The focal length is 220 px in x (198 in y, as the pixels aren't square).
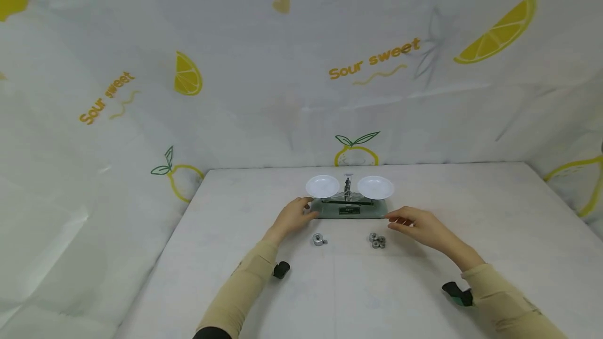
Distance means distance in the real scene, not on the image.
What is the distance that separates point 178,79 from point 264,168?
38.8 cm

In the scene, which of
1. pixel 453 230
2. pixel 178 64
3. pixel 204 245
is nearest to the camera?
pixel 178 64

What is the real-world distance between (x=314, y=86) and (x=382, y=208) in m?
0.36

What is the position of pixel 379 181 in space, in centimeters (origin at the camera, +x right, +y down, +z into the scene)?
(20.2, 3.2, 53.2)

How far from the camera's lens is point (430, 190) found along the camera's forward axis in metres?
0.58

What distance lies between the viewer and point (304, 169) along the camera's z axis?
2.446ft

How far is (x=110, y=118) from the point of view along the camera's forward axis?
506 mm

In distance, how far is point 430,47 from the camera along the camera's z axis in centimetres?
41.0

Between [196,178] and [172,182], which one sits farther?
[196,178]

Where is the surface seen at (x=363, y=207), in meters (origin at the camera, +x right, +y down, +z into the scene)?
(0.174, 0.108, 0.560)

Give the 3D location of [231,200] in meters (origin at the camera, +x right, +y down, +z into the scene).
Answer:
(-0.204, 0.109, 0.706)

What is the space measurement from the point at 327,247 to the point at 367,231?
0.353 ft

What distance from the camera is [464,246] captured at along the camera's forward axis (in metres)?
0.37

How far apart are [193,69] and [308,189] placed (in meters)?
0.39

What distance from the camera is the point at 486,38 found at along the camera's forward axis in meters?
0.40

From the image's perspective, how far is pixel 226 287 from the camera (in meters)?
0.37

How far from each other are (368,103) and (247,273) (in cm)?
46.6

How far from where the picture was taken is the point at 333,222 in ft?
1.86

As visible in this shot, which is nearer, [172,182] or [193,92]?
[193,92]

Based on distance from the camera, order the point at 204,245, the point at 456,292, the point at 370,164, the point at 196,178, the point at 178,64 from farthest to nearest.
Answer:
the point at 196,178, the point at 370,164, the point at 204,245, the point at 178,64, the point at 456,292

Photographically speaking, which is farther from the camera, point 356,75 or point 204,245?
point 204,245

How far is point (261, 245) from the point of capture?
429 mm

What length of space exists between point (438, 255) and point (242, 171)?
0.62 metres
